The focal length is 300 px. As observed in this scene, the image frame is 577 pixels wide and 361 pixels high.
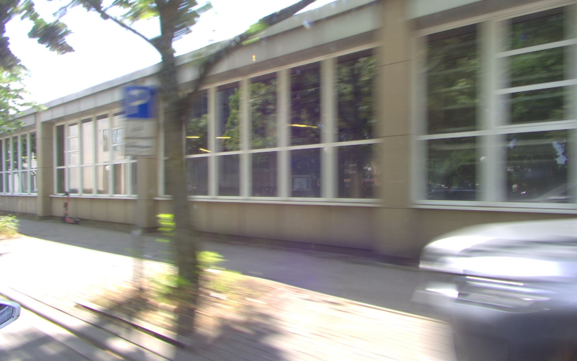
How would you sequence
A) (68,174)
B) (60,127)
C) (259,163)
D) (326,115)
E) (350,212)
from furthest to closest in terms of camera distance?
(60,127)
(68,174)
(259,163)
(326,115)
(350,212)

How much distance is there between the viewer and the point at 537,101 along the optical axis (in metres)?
5.06

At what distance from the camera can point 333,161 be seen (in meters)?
6.56

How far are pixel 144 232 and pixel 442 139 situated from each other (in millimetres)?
8495

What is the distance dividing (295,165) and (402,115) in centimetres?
361

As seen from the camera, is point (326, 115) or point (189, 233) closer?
point (189, 233)

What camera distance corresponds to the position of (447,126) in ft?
18.6

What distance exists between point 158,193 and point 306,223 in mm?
5380

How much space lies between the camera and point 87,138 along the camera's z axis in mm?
12487

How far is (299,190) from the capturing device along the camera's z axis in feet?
27.3

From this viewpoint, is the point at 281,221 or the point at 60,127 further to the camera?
the point at 60,127

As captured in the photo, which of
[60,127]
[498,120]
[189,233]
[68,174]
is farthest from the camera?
[60,127]

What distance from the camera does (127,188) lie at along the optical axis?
1101 cm

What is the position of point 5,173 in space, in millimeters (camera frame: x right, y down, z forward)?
(-15939, -367, 16986)

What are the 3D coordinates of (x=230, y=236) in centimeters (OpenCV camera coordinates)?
(-154, 141, 794)

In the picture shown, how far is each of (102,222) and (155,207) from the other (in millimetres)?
3473

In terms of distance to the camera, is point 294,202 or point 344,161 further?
point 344,161

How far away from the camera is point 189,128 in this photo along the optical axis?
13.0 feet

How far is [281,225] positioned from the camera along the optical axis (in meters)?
7.05

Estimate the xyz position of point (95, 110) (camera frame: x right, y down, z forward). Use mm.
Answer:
(-7443, -2598, 11689)

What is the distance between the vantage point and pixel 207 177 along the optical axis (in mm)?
8600

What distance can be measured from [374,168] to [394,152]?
2.34ft

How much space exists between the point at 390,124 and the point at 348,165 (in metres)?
2.36
